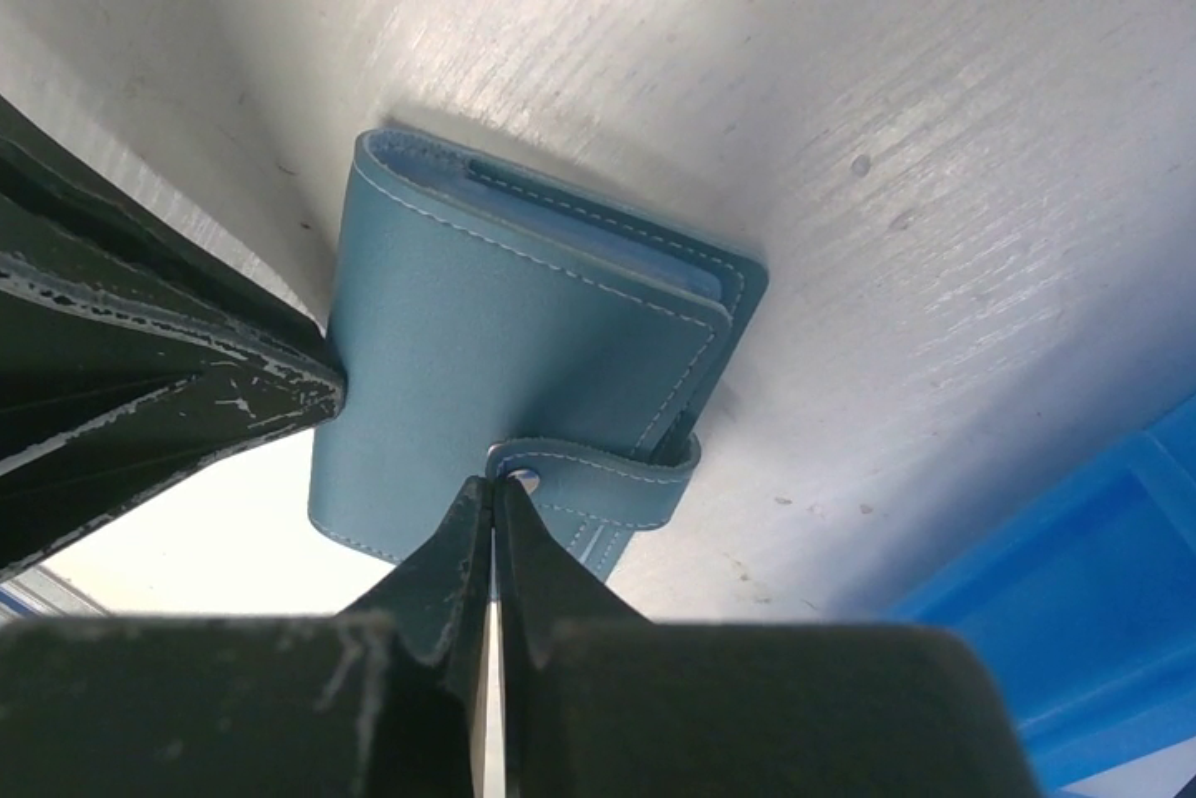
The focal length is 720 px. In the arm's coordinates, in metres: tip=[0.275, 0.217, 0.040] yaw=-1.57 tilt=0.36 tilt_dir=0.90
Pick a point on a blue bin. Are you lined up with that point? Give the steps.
Blue bin: at (1068, 599)
Spot straight below the gripper: (525, 417)
Offset right in the picture ≈ 0.094 m
Offset up in the picture ≈ 0.018 m, ignoring height (the point only appears below the landing spot because of the viewpoint)
Picture right, in the arm's axes = (cos(yaw), sin(yaw)) = (cos(-1.57), sin(-1.57)) = (0.001, -1.000)
Picture up, in the arm's axes = (-sin(yaw), cos(yaw)) = (1.000, 0.001)
Move = offset right * picture right + offset up * picture up = 0.094 * (0.001, -1.000) + 0.018 * (1.000, 0.001) = (0.018, -0.094) m
New position = tip + move = (0.275, 0.217) + (0.018, -0.094) = (0.293, 0.123) m
Length of the move = sqrt(0.018^2 + (-0.094)^2) = 0.096 m
Lined up (within 0.02 m)? 0.096 >= 0.02, so no
